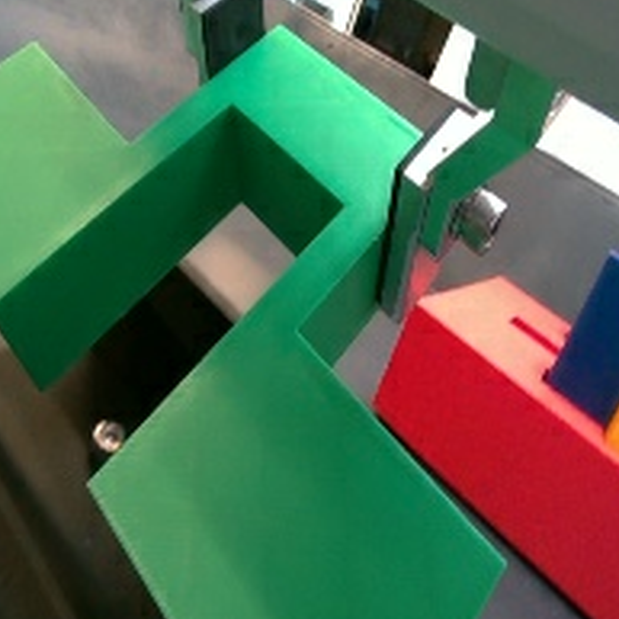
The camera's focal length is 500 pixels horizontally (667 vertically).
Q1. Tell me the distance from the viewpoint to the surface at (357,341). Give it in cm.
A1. 34.2 cm.

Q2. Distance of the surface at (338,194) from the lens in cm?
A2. 12.5 cm.

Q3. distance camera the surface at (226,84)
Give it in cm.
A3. 14.2 cm.

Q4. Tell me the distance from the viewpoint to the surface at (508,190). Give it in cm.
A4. 52.5 cm.

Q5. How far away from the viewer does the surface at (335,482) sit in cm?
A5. 9.3 cm.

